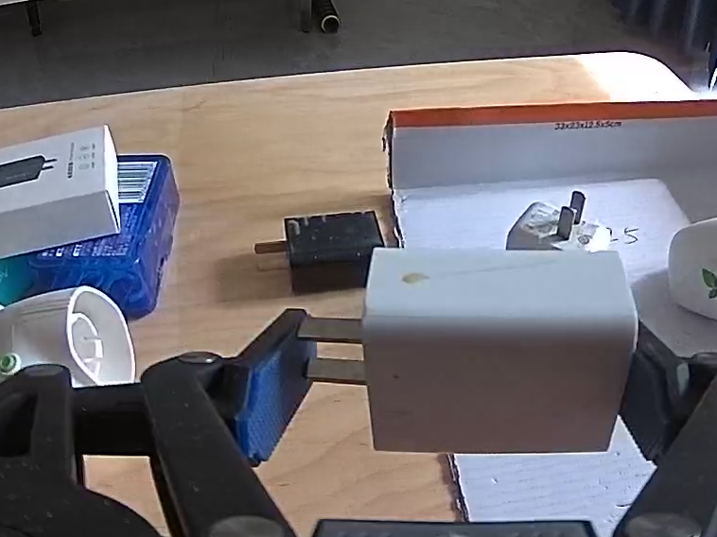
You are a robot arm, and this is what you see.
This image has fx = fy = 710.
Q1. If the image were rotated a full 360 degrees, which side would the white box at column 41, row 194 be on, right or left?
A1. left

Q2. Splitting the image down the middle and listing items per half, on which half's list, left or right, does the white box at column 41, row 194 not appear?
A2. right

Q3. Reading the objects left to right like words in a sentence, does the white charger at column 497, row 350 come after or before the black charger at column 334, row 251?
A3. after

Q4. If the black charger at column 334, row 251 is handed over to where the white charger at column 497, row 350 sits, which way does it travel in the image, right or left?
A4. right

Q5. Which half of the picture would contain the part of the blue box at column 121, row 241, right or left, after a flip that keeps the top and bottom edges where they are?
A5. right

